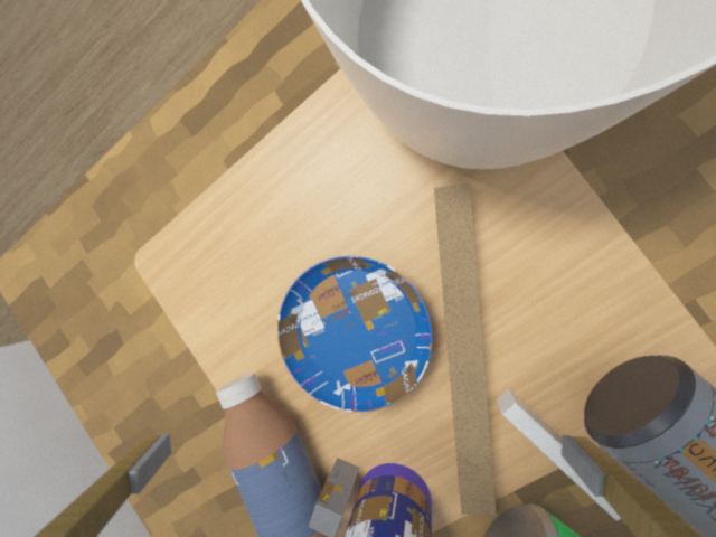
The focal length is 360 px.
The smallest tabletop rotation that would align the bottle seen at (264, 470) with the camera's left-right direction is 66°.
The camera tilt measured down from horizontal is 77°.
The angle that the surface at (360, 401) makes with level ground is 58°.
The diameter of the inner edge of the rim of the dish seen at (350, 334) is 11 centimeters.
